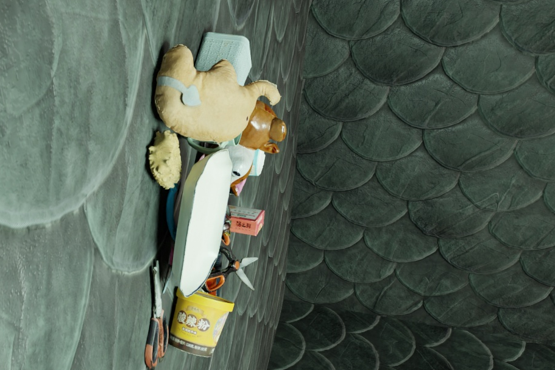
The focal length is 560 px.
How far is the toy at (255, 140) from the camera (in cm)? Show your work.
Opposite edges: (274, 111), (235, 195)
Real size ≈ 18.3 cm
Size in pixels = √((274 - 235)² + (195 - 111)²) = 93 px
Distance from the camera = focal length × real size / size in pixels = 560 × 18.3 / 93 = 110.2 cm
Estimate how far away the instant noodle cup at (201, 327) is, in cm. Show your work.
Opposite edges: (207, 293), (183, 351)
Real size ≈ 12.6 cm
Size in pixels = √((207 - 183)² + (351 - 293)²) = 63 px
Distance from the camera = focal length × real size / size in pixels = 560 × 12.6 / 63 = 112.0 cm
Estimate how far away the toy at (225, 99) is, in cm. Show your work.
Opposite edges: (161, 59), (279, 101)
Real size ≈ 20.0 cm
Size in pixels = √((279 - 161)² + (101 - 59)²) = 125 px
Distance from the camera = focal length × real size / size in pixels = 560 × 20.0 / 125 = 89.6 cm
